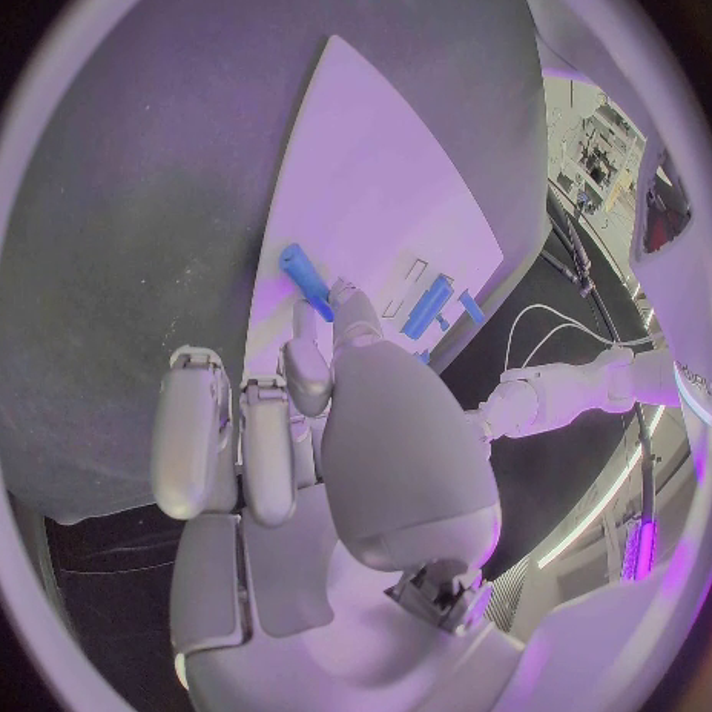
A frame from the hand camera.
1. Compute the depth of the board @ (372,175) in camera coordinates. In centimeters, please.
9.9 cm.
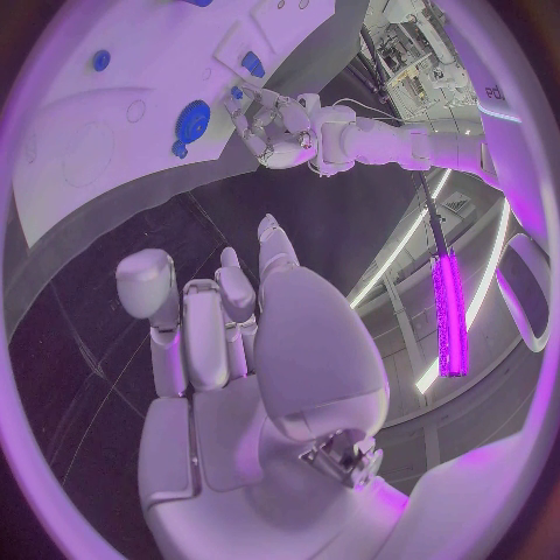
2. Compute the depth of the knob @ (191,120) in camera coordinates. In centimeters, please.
16.8 cm.
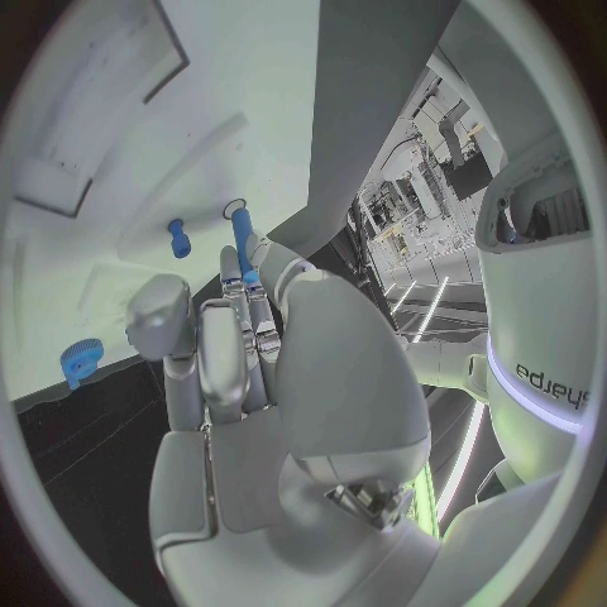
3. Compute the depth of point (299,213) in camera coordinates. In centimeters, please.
24.6 cm.
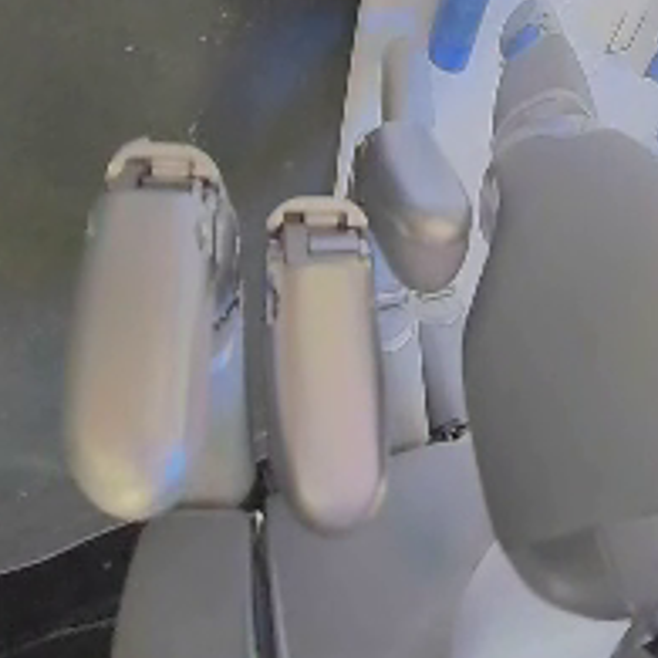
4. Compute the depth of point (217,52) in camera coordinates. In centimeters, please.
11.3 cm.
